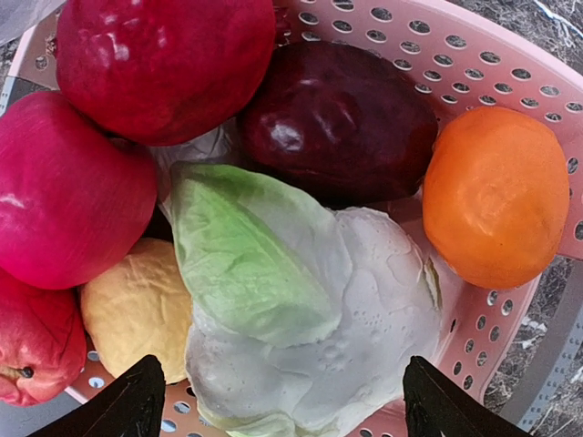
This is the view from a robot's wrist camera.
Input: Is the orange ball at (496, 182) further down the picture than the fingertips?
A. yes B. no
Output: B.
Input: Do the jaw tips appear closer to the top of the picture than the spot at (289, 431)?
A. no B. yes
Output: B.
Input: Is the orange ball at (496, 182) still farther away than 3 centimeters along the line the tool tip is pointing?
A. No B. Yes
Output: A.
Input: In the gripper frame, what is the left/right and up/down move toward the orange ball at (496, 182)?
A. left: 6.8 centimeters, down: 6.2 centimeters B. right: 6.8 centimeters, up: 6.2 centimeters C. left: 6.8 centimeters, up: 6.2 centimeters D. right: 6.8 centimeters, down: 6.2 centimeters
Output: B.
